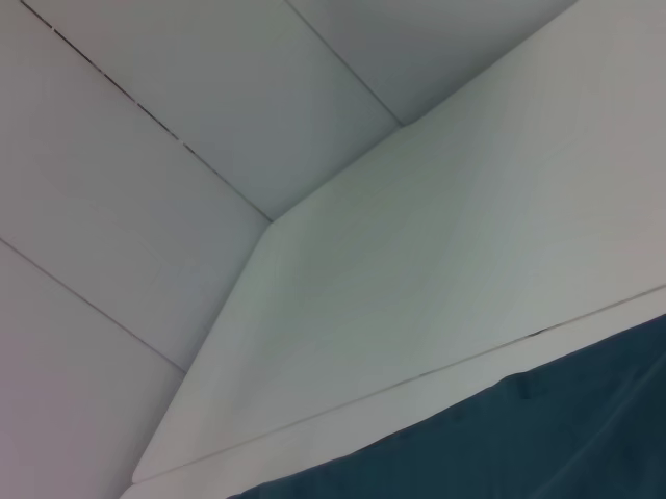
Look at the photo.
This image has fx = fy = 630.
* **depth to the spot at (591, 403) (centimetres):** 38.2
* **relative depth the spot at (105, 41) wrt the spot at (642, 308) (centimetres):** 61.5
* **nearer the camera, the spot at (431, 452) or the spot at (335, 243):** spot at (431, 452)
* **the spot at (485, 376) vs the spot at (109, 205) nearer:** spot at (485, 376)
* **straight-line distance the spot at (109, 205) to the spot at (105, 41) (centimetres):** 26.2
